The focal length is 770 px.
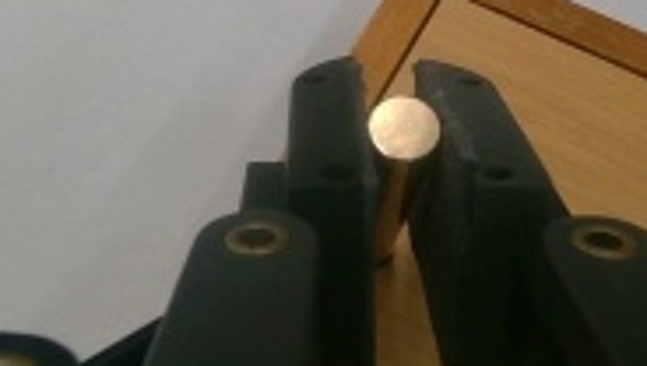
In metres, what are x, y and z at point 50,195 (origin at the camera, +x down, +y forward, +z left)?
(0.002, 0.142, 0.050)

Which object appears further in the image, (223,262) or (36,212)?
(36,212)

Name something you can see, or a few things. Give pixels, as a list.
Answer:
- small brass pin (402, 146)

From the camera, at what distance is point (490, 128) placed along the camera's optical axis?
0.304 feet

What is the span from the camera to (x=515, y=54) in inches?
5.35

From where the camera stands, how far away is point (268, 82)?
0.505 feet

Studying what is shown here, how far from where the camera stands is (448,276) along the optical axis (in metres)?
0.087

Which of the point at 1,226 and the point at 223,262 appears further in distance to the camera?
the point at 1,226

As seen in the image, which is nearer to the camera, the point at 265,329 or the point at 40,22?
the point at 265,329

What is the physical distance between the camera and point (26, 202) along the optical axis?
0.462 feet

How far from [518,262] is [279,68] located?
0.279ft

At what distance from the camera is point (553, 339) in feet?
0.248

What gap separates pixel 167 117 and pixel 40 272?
37 mm

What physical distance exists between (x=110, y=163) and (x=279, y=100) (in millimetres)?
35

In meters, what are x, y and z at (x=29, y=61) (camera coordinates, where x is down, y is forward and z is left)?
(-0.025, 0.154, 0.060)

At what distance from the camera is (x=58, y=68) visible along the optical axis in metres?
0.154

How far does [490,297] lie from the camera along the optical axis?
0.274ft

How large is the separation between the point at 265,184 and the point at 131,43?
0.260 feet
